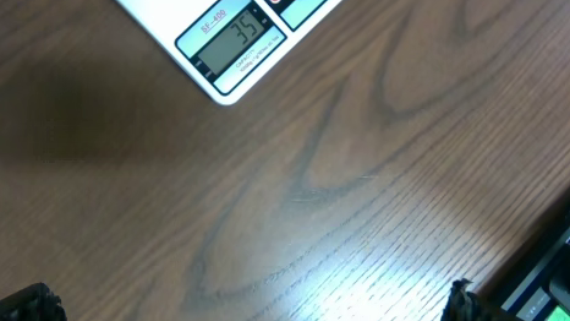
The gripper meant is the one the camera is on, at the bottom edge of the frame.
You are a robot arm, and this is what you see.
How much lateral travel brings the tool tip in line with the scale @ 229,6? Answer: 1.9 cm left
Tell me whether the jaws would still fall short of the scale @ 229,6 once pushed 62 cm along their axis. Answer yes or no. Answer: no
